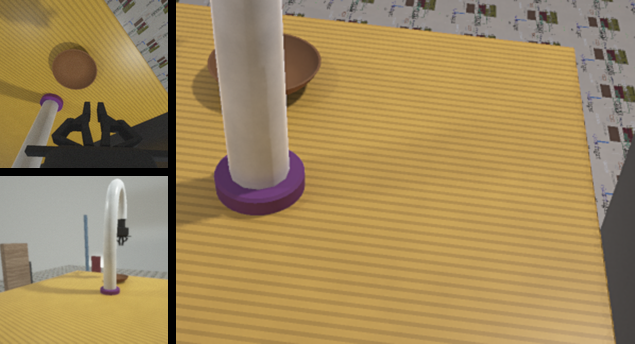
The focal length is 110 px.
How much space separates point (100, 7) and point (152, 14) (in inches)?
37.85

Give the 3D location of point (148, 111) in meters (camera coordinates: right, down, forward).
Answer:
(0.260, 0.111, 0.432)

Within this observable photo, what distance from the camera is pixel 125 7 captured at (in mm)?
897

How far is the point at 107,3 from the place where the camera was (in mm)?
888

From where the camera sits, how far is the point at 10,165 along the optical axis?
88.2 cm

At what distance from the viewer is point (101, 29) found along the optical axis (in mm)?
273

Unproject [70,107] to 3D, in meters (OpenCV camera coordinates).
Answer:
(-0.058, 0.098, 0.443)

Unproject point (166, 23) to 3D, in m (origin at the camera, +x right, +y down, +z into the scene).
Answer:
(0.727, -0.537, 0.946)

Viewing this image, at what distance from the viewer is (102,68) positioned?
334mm

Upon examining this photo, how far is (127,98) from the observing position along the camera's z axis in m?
0.400

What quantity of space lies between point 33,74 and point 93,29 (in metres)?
0.241

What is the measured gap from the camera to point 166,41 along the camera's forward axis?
3.369 feet

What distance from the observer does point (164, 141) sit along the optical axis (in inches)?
18.73

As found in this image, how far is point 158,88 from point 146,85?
4.1cm

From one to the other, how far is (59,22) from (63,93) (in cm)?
23.7

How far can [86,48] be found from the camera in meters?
0.303

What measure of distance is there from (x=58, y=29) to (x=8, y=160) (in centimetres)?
105.3
